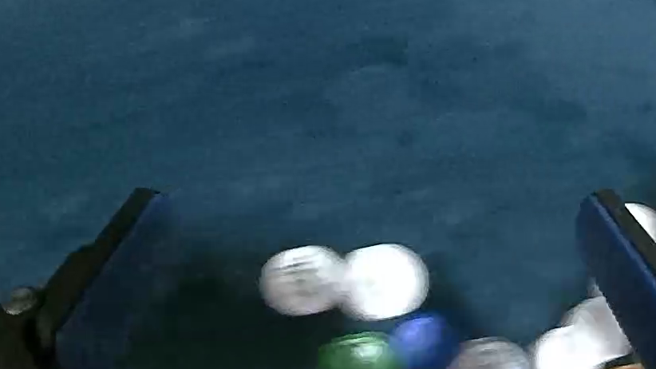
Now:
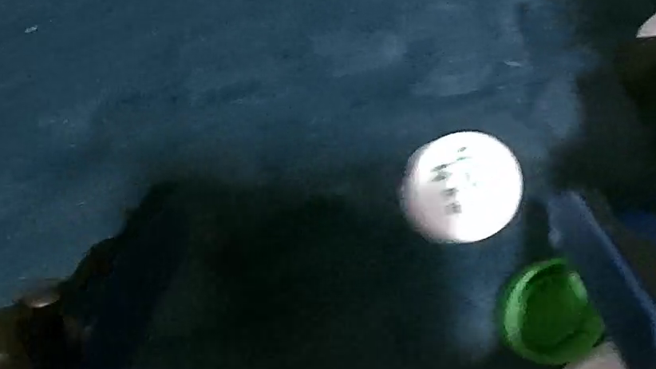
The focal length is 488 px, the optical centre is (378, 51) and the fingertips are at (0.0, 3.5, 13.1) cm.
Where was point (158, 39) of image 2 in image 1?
[129, 155]
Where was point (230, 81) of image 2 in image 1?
[180, 191]
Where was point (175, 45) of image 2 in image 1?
[141, 161]
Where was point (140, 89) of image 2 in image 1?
[115, 190]
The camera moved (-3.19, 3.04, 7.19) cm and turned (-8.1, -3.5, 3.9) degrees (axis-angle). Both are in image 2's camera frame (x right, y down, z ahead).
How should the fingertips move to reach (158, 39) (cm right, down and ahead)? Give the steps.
Same point in image 1: (129, 155)
Lens distortion: too large to triangulate
Depth ~ 14.5 cm
Right of the camera ~ -7.1 cm
Down from the camera ~ -0.4 cm
Offset = (right, down, depth) - fingertips = (-7.1, -0.4, 14.5) - (0.0, 3.5, 13.1) = (-7.1, -3.9, 1.4) cm
Between the fingers? no
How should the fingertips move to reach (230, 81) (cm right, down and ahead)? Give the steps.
Same point in image 1: (180, 191)
Lens distortion: too large to triangulate
Depth ~ 14.2 cm
Right of the camera ~ -4.5 cm
Down from the camera ~ 0.9 cm
Offset = (right, down, depth) - fingertips = (-4.5, 0.9, 14.2) - (0.0, 3.5, 13.1) = (-4.5, -2.6, 1.1) cm
Between the fingers? no
